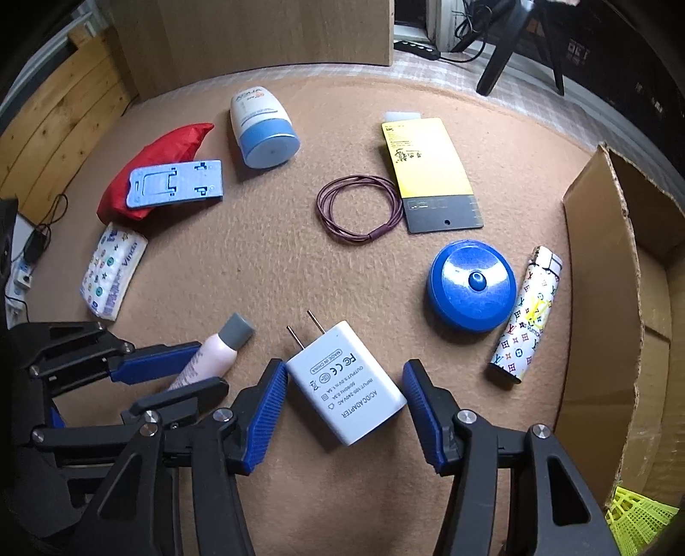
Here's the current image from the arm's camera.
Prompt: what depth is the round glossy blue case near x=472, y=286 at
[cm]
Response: 12.1cm

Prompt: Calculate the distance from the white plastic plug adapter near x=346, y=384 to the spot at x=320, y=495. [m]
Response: 0.071m

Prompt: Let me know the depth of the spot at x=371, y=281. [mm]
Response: 143mm

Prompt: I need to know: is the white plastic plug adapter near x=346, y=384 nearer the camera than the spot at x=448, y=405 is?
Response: no

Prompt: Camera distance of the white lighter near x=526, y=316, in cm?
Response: 11.6cm

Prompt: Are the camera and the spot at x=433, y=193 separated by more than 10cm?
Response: yes

